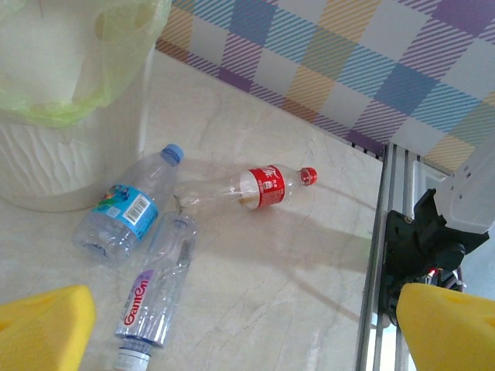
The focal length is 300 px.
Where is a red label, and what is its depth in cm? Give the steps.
Pixel: (268, 177)
Edges: (264, 167), (273, 203)
Apparent size = √((273 − 264)² + (203 − 167)²) = 37 px
True size ≈ 5.8 cm
Distance = focal length × true size / apparent size = 300 × 5.8 / 37 = 47.0 cm
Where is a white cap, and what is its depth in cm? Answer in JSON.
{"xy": [129, 359], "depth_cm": 29.2}
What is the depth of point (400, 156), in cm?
68.4
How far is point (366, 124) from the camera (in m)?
0.700
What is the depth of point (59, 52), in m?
0.224
